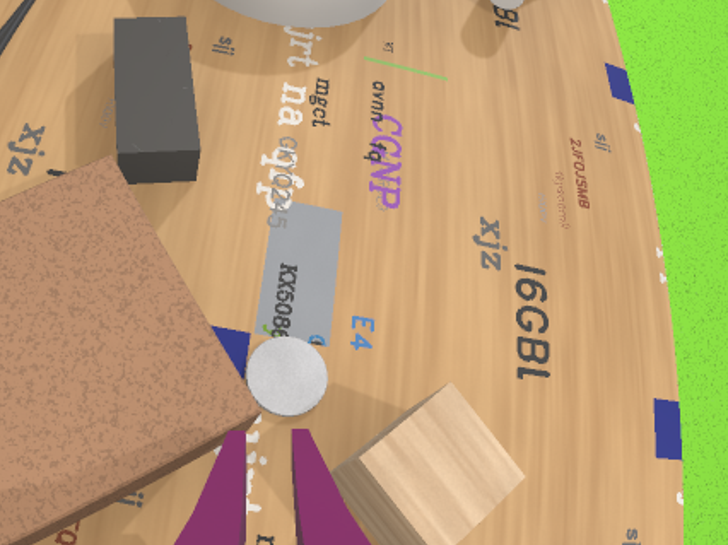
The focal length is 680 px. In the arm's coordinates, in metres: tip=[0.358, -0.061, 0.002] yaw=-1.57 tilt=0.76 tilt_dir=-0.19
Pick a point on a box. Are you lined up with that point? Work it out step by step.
Box: pixel (62, 352)
Spot straight below the gripper: (247, 467)
Gap right in the image ≈ -0.053 m
Gap up in the image ≈ 0.025 m
Image right, in the arm's axes = (cos(yaw), sin(yaw)) = (cos(-1.57), sin(-1.57)) = (0.001, -1.000)
Image up, in the arm's axes = (-sin(yaw), cos(yaw)) = (1.000, 0.001)
Move = gap right × image right + gap up × image up = -0.053 × (0.001, -1.000) + 0.025 × (1.000, 0.001) = (0.025, 0.053) m
Goal = tip + move = (0.358, -0.061) + (0.025, 0.053) = (0.383, -0.008) m
Length of the move = √(0.025² + 0.053²) = 0.059 m
Lined up (within 0.02 m)? 0.059 ≥ 0.02, so no
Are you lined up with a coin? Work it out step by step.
Coin: pixel (286, 376)
Spot straight below the gripper: (247, 467)
Gap right in the image ≈ 0.012 m
Gap up in the image ≈ 0.028 m
Image right, in the arm's axes = (cos(yaw), sin(yaw)) = (cos(-1.57), sin(-1.57)) = (0.001, -1.000)
Image up, in the arm's axes = (-sin(yaw), cos(yaw)) = (1.000, 0.001)
Move = gap right × image right + gap up × image up = 0.012 × (0.001, -1.000) + 0.028 × (1.000, 0.001) = (0.028, -0.012) m
Goal = tip + move = (0.358, -0.061) + (0.028, -0.012) = (0.386, -0.073) m
Length of the move = √(0.028² + (-0.012)²) = 0.030 m
Lined up (within 0.02 m)? 0.030 ≥ 0.02, so no
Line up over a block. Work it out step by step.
Block: pixel (154, 101)
Spot straight below the gripper: (247, 467)
Gap right in the image ≈ -0.033 m
Gap up in the image ≈ 0.116 m
Image right, in the arm's axes = (cos(yaw), sin(yaw)) = (cos(-1.57), sin(-1.57)) = (0.001, -1.000)
Image up, in the arm's axes = (-sin(yaw), cos(yaw)) = (1.000, 0.001)
Move = gap right × image right + gap up × image up = -0.033 × (0.001, -1.000) + 0.116 × (1.000, 0.001) = (0.116, 0.033) m
Goal = tip + move = (0.358, -0.061) + (0.116, 0.033) = (0.474, -0.028) m
Length of the move = √(0.116² + 0.033²) = 0.121 m
Lined up before the move (within 0.02 m)? 0.121 ≥ 0.02, so no
